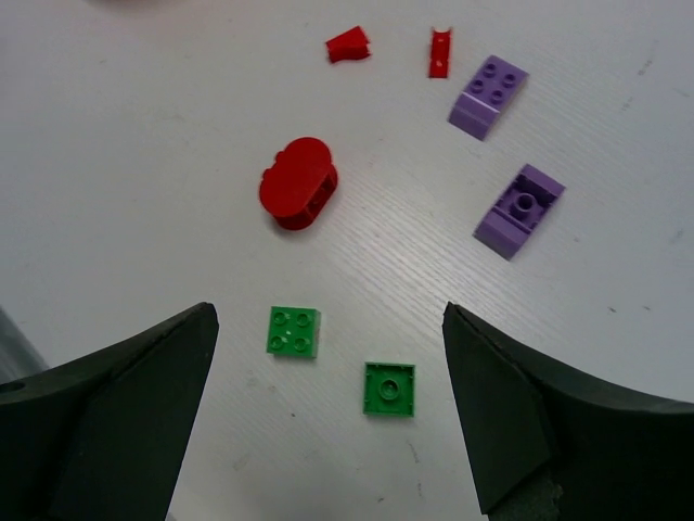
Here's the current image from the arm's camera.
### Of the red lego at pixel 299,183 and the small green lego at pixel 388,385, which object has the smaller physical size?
The small green lego.

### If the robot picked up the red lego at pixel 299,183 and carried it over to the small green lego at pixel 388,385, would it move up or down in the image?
Down.

